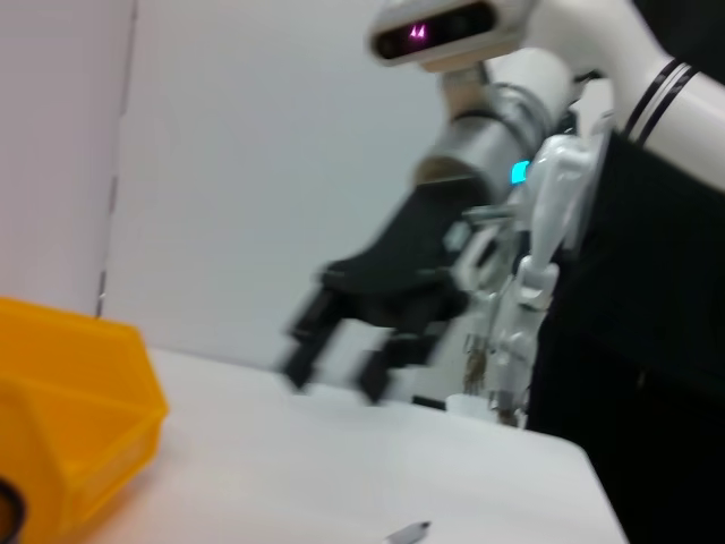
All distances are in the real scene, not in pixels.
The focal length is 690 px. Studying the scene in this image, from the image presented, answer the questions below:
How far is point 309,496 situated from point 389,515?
0.066 meters

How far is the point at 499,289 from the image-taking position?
2.283 meters

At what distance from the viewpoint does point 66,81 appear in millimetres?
697

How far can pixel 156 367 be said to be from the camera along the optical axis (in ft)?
2.606

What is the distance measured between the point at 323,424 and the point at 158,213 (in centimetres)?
32.9

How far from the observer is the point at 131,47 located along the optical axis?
0.801 meters

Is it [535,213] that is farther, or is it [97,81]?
[535,213]

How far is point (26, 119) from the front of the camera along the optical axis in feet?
2.124

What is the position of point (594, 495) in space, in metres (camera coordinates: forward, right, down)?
(0.672, 0.231, 0.214)

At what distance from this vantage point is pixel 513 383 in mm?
1896

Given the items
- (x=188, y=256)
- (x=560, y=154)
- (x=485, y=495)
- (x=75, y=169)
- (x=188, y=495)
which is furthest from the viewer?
(x=560, y=154)

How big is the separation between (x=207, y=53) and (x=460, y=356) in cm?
203.8

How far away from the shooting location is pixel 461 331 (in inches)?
104.31

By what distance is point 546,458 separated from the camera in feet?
2.426

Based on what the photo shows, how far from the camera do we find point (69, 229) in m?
0.761

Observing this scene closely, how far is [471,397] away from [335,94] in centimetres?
179.1

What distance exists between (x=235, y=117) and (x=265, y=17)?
11.6 cm

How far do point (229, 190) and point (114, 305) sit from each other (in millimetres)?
205

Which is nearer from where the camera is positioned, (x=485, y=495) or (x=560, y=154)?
(x=485, y=495)

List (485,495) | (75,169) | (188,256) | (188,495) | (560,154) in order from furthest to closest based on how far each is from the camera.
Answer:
(560,154), (188,256), (75,169), (485,495), (188,495)

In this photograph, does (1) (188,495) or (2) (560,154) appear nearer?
(1) (188,495)

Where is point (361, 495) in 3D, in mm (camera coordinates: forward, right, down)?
(585, 6, 187)

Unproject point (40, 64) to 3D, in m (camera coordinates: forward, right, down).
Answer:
(0.649, -0.293, -0.197)
